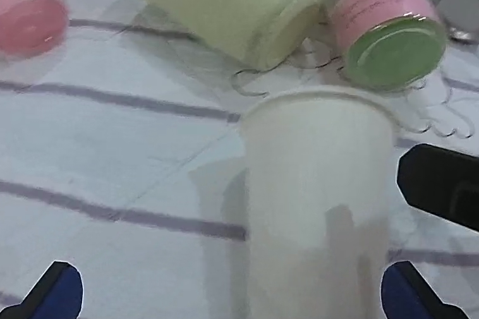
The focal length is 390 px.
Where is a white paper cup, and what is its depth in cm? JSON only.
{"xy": [317, 212], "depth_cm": 13.5}
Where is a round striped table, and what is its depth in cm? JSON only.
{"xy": [61, 146], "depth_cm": 20.6}
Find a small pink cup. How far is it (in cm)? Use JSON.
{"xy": [23, 4], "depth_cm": 20.2}
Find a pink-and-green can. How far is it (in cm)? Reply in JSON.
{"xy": [374, 0], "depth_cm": 19.3}
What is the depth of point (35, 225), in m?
0.183
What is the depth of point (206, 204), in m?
0.194
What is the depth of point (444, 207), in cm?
9.5
